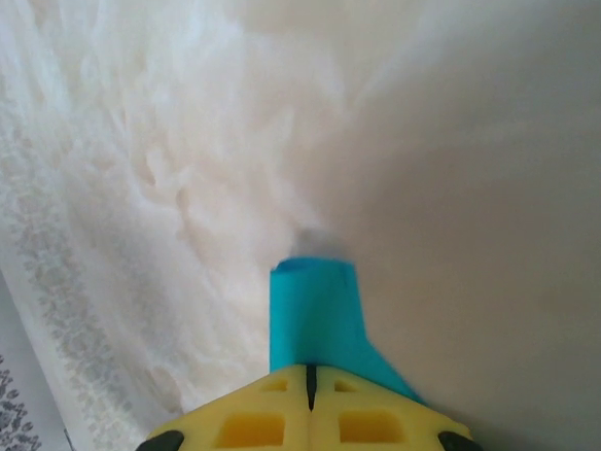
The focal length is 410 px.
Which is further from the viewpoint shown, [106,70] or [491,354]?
[106,70]

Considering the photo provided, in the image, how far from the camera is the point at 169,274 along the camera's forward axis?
0.140 meters

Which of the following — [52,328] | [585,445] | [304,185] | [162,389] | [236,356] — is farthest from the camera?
[52,328]

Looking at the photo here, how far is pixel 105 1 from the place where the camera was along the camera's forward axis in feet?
0.368

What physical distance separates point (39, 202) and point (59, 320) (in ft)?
0.449

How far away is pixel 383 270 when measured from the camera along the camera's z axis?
7.1cm

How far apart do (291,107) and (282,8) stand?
0.053 ft

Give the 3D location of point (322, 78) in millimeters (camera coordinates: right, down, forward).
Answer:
(4, -24, 67)

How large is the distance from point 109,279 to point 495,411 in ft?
0.590

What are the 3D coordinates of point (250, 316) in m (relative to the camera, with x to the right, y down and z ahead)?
(-0.013, 0.024, 0.109)

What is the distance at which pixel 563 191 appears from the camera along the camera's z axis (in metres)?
0.047

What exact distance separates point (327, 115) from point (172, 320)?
0.112 meters

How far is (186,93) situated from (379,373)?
0.250ft

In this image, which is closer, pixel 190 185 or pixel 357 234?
pixel 357 234

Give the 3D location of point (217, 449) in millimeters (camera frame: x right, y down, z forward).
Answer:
(-12, 33, 59)

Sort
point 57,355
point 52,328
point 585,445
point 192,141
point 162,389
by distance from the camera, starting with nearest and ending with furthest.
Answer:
point 585,445
point 192,141
point 162,389
point 52,328
point 57,355

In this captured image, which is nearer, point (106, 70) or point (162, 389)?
point (106, 70)

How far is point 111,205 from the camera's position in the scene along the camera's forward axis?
159mm

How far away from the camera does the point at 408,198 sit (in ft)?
0.205

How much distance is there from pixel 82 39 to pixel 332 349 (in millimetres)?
123

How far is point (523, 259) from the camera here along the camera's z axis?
0.052 m

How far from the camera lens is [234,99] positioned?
0.085 meters

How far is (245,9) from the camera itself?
2.95 inches
